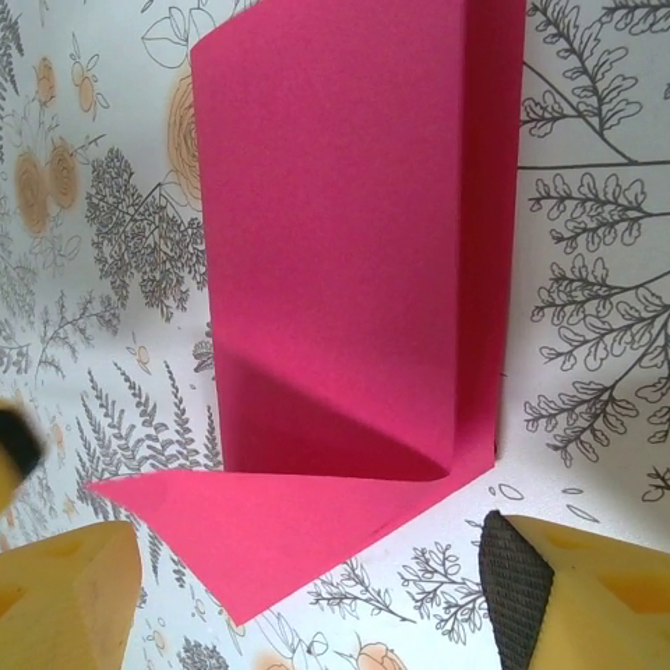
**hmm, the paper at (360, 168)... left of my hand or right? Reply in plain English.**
right

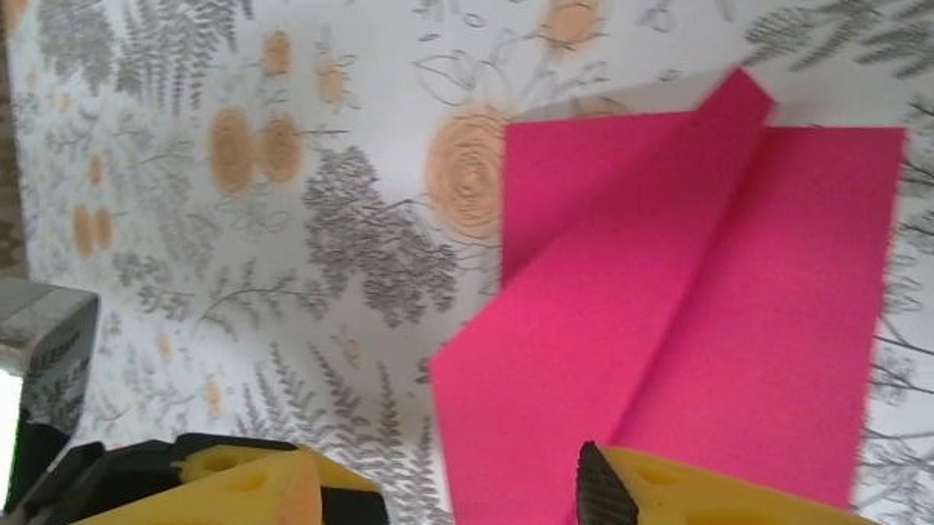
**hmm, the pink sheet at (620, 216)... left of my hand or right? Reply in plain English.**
right

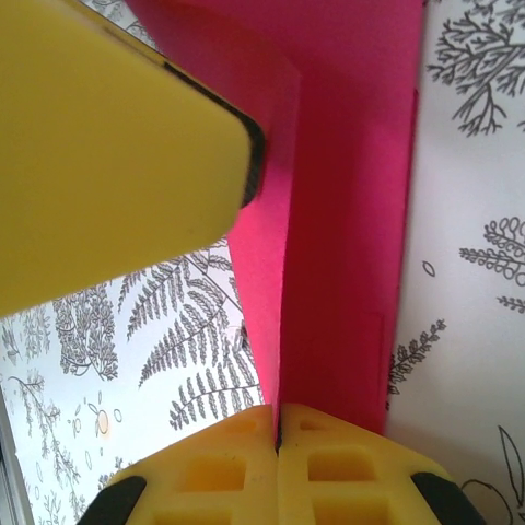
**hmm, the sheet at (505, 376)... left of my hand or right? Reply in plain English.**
right

